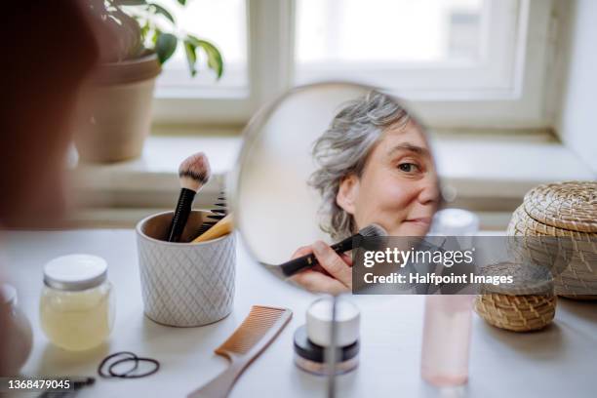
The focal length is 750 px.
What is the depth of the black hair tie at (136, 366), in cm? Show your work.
Edges: (107, 369), (160, 366)
Actual size across the line of sight ≈ 5.2 cm
Apparent size = √((160 - 107)² + (369 - 366)²) = 53 px
Depth = focal length · actual size / apparent size = 750 · 5.2 / 53 = 73.6 cm
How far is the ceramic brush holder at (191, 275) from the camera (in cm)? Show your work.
Edges: (192, 210), (192, 327)
Actual size across the line of sight ≈ 12.5 cm
Apparent size = 327 - 210 = 117 px
Depth = focal length · actual size / apparent size = 750 · 12.5 / 117 = 80.1 cm
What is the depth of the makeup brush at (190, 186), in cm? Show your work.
Edges: (193, 154), (179, 241)
Actual size across the line of sight ≈ 9.5 cm
Apparent size = √((193 - 179)² + (241 - 154)²) = 88 px
Depth = focal length · actual size / apparent size = 750 · 9.5 / 88 = 81.0 cm
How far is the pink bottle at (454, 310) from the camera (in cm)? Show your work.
Edges: (456, 208), (444, 387)
Actual size across the line of sight ≈ 17.6 cm
Apparent size = √((456 - 444)² + (387 - 208)²) = 179 px
Depth = focal length · actual size / apparent size = 750 · 17.6 / 179 = 73.7 cm
